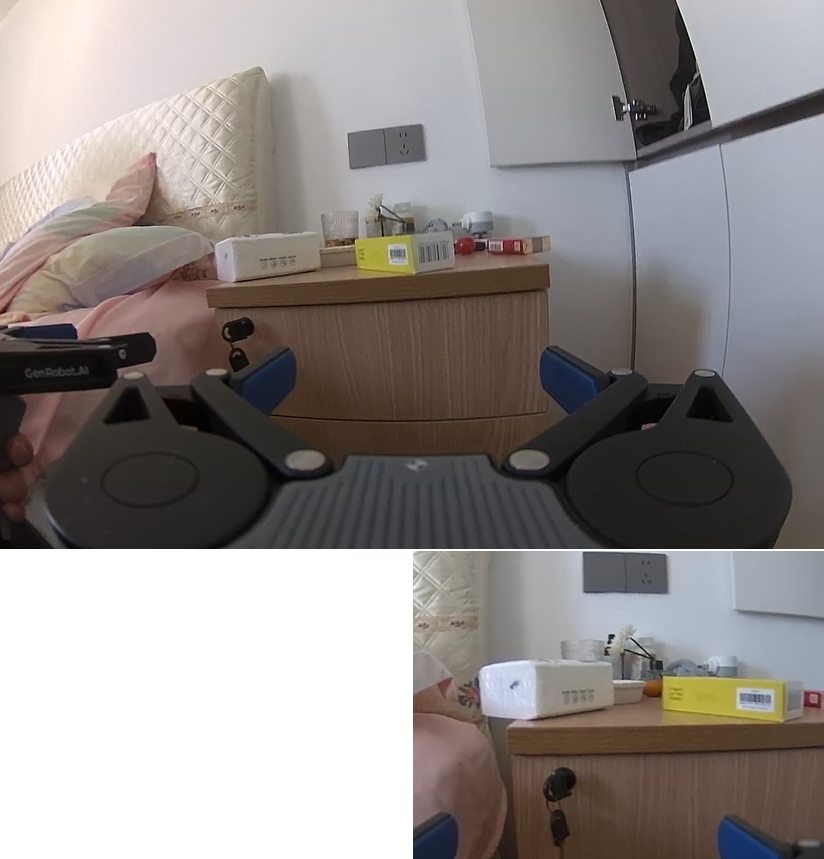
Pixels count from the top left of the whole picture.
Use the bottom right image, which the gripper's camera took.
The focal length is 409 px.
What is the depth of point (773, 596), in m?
0.780
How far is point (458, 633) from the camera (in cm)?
65.0
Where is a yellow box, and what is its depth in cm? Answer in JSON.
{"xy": [729, 698], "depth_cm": 41.1}
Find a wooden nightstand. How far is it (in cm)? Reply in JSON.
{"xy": [693, 731], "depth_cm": 36.2}
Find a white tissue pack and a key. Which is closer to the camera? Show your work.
White tissue pack: pixel (545, 688), depth ≈ 40.0 cm
Key: pixel (557, 827), depth ≈ 35.3 cm
Depths: 35.3 < 40.0
Answer: key
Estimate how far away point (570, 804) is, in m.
0.376
